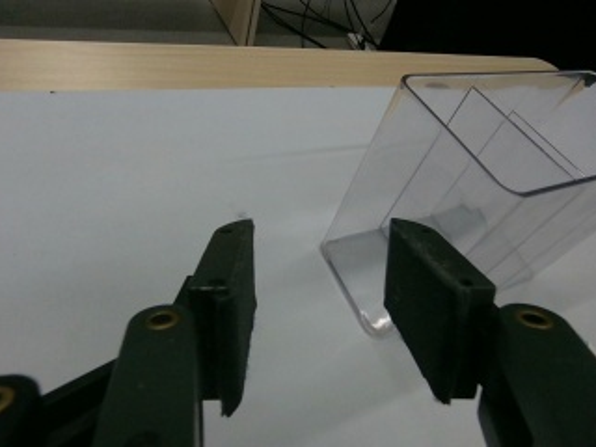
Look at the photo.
pixel <30, 233> observed depth (centimeters): 18.0
depth of pixel <397, 203> (centimeters): 15.9
pixel <53, 179> range from camera (centimeters): 20.3
pixel <408, 190> observed depth (centimeters): 15.1
depth at pixel <105, 315> (centimeters): 16.6
pixel <310, 338> to pixel <397, 203> straight line (centimeters): 7.3
depth of pixel <310, 338> (centimeters): 18.5
